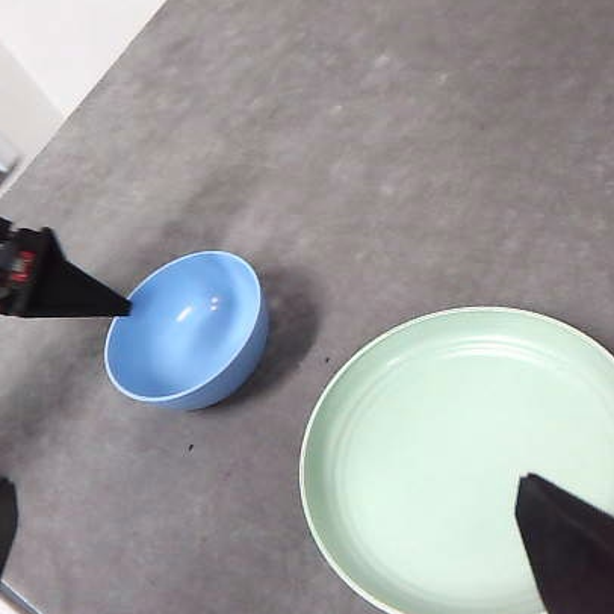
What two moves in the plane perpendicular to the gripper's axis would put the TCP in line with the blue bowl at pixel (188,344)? left by 0.063 m, down by 0.135 m
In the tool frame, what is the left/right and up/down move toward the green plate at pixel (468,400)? right by 0.126 m, down by 0.121 m
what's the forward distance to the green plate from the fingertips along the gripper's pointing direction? 0.278 m
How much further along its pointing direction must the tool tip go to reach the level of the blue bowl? 0.406 m
